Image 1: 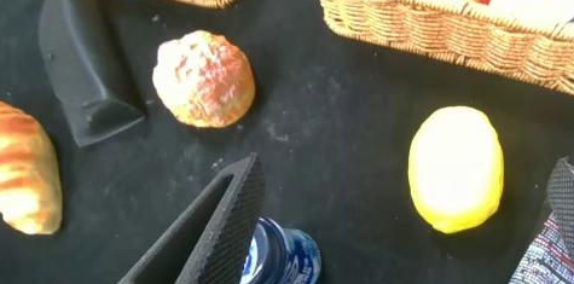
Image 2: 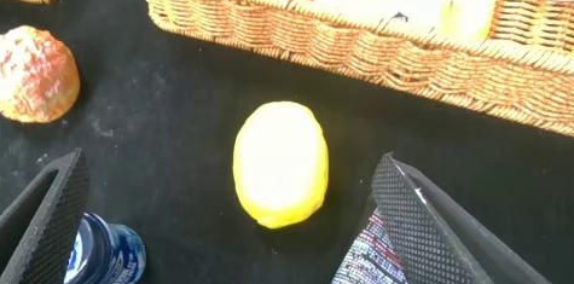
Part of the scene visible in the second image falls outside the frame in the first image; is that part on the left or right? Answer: right
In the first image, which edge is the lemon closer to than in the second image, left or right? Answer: right
